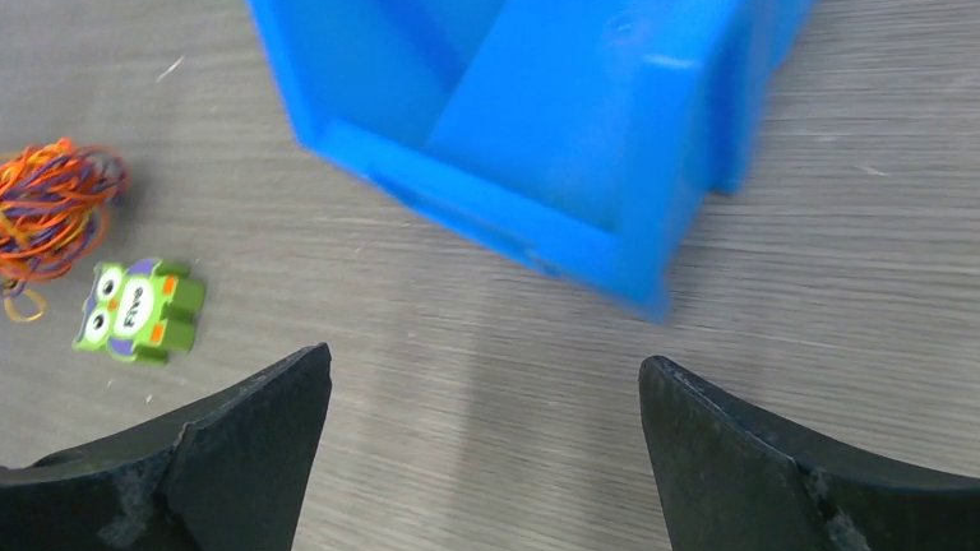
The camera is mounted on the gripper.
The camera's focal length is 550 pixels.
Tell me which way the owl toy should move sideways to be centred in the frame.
right
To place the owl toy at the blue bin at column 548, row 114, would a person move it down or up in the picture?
up
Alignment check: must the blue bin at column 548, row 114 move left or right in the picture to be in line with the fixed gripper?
left
